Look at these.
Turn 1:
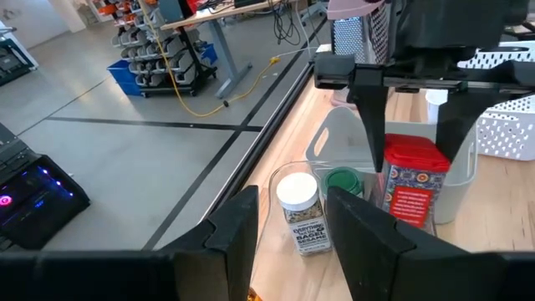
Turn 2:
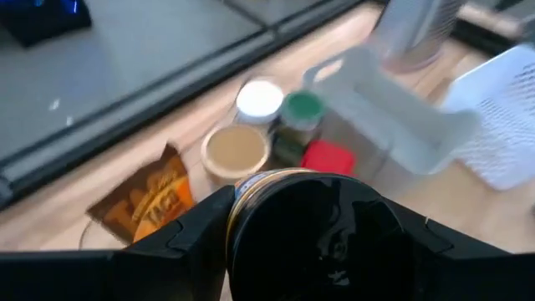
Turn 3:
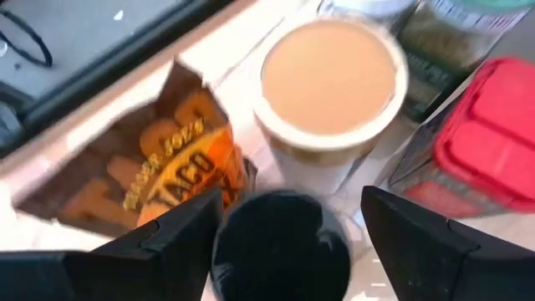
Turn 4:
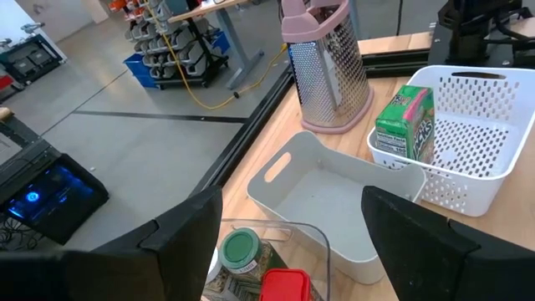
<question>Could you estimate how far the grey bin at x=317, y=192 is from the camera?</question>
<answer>16.8 inches</answer>
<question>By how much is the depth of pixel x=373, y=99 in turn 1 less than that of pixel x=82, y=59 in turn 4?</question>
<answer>204.8 inches</answer>
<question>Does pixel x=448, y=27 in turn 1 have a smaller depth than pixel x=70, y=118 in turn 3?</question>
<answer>Yes</answer>
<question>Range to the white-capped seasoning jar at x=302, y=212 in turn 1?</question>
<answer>11.4 inches</answer>
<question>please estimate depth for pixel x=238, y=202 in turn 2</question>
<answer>3.6 inches</answer>
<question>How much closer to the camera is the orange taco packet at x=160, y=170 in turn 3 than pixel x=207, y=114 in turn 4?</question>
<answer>98.0 inches</answer>
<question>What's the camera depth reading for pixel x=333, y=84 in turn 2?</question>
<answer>16.6 inches</answer>
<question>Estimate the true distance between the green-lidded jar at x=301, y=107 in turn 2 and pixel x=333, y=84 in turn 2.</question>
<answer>6.8 inches</answer>
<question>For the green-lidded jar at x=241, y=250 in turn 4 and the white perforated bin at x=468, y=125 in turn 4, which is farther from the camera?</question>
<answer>The white perforated bin</answer>
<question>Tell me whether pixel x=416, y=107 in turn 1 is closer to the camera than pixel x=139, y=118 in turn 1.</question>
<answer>Yes</answer>
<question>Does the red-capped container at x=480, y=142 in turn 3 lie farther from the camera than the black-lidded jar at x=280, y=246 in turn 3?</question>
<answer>Yes</answer>
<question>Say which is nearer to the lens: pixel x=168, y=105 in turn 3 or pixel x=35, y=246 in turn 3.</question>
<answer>Pixel x=168, y=105 in turn 3</answer>
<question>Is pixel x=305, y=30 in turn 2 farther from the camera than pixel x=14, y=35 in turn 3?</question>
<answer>No</answer>
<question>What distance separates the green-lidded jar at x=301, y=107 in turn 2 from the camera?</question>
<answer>10.8 inches</answer>
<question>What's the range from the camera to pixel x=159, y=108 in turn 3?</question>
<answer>4.1 inches</answer>
